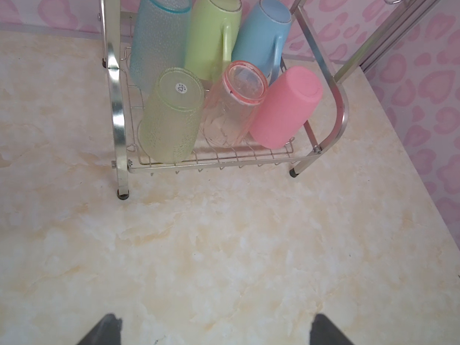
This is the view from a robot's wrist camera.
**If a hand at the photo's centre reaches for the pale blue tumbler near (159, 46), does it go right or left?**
left

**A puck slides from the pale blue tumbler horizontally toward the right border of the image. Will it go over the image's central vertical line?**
yes

